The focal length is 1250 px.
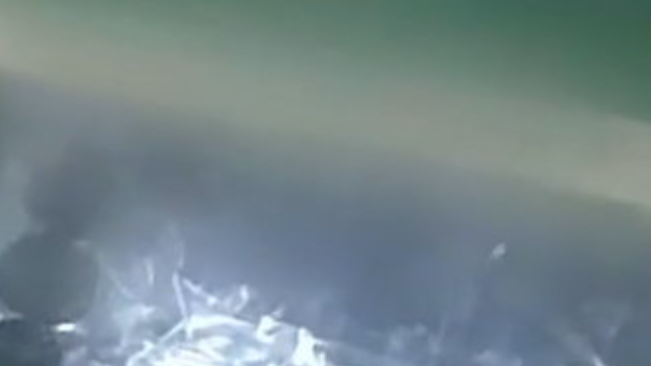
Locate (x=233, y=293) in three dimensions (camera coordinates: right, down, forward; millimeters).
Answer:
(-32, 38, 428)

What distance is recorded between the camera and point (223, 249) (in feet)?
1.445

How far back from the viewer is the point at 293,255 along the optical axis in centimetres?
44.5

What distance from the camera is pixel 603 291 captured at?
44.5cm

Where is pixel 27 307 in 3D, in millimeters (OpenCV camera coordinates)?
(-100, 42, 416)

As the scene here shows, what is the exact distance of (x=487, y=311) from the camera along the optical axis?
0.437 metres

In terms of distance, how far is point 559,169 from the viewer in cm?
49.6

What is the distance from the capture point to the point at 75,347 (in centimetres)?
41.0

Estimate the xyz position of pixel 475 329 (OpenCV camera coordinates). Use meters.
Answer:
(0.052, 0.051, 0.430)

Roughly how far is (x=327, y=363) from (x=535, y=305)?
0.261ft

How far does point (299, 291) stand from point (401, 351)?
0.042 meters

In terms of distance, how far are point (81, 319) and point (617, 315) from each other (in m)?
0.185

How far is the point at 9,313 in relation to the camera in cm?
41.4

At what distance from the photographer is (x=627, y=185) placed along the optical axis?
48.8 centimetres

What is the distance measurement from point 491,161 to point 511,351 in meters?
0.100

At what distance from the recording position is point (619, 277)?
17.64 inches

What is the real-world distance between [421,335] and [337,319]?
2.9 cm
